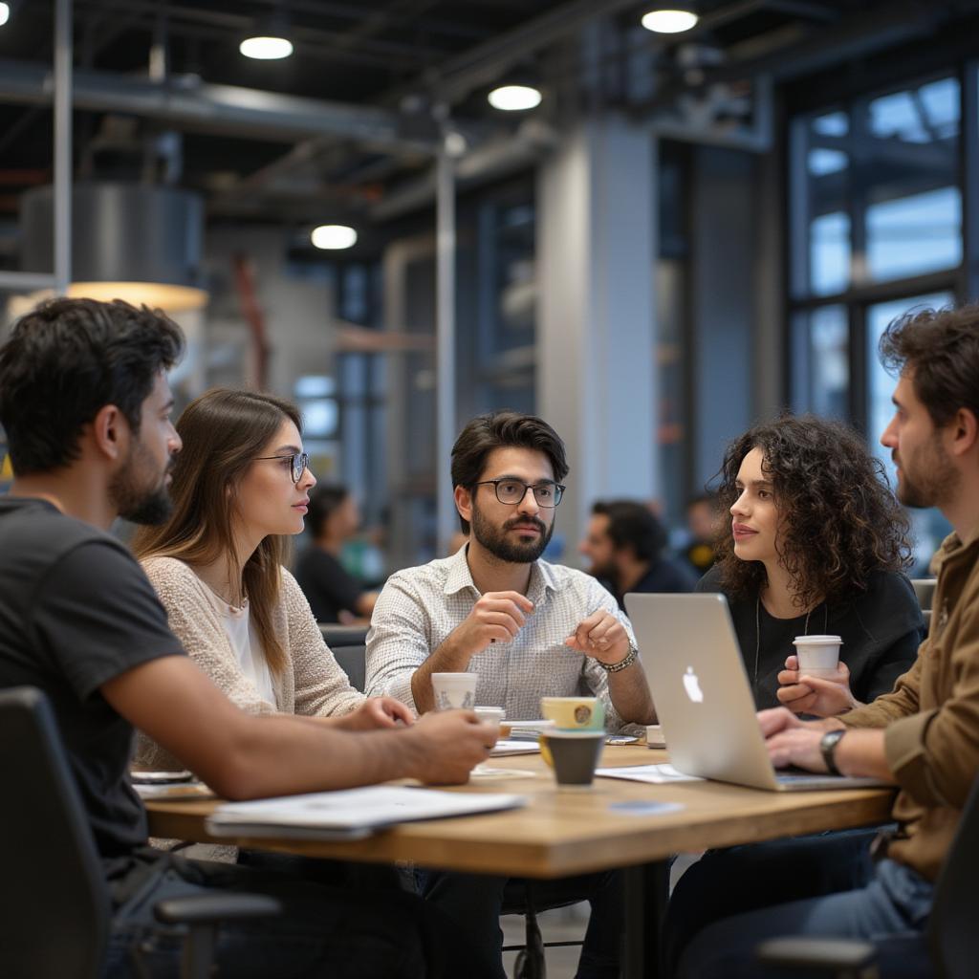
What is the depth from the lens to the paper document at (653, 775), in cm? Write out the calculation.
Edges: (595, 773), (699, 781)
Actual size across the view ≈ 15.6 cm
Size in pixels = √((699 - 595)² + (781 - 773)²) = 104 px
Focal length ≈ 1440 px
Depth = focal length × actual size / size in pixels = 1440 × 15.6 / 104 = 216.0 cm
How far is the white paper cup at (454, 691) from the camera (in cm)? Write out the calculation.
Edges: (432, 691), (476, 691)
Actual size across the view ≈ 6.8 cm
Size in pixels = 476 - 432 = 44 px
Depth = focal length × actual size / size in pixels = 1440 × 6.8 / 44 = 222.5 cm
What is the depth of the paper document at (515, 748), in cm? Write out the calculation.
Edges: (491, 750), (540, 747)
Actual size across the view ≈ 8.3 cm
Size in pixels = √((540 - 491)² + (750 - 747)²) = 49 px
Depth = focal length × actual size / size in pixels = 1440 × 8.3 / 49 = 243.9 cm
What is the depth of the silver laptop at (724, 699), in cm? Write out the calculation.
Edges: (625, 598), (874, 785)
Actual size across the view ≈ 44.0 cm
Size in pixels = √((874 - 625)² + (785 - 598)²) = 311 px
Depth = focal length × actual size / size in pixels = 1440 × 44.0 / 311 = 203.7 cm
